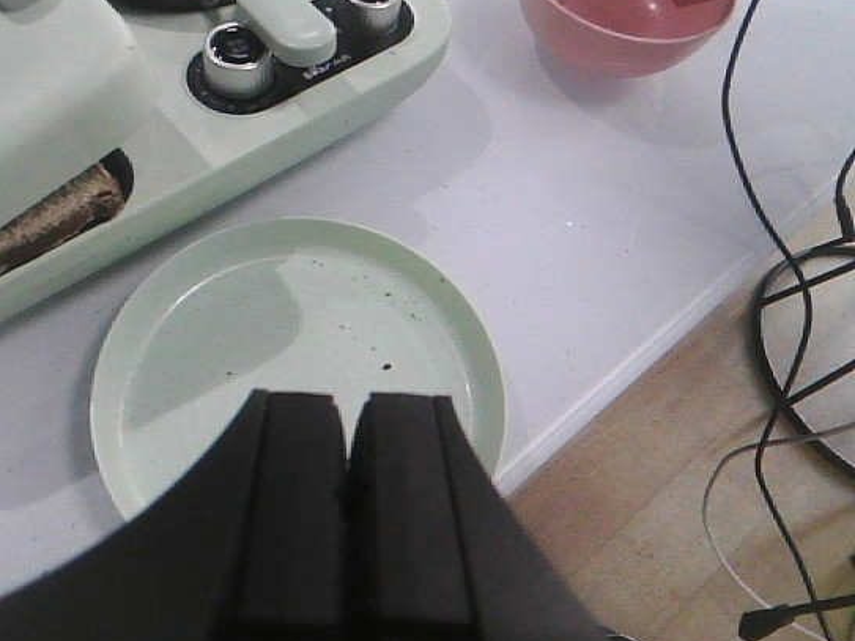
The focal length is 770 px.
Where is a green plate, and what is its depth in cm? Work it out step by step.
Pixel: (225, 323)
Edge pixels: (94, 381), (488, 335)
Apparent span = sqrt((488 - 94)**2 + (381 - 335)**2) = 397 px
True span ~ 18.3 cm
Depth = focal length * true span / apparent span = 770 * 18.3 / 397 = 35.5 cm
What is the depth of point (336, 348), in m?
0.376
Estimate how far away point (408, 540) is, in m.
0.080
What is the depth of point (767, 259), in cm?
44.7
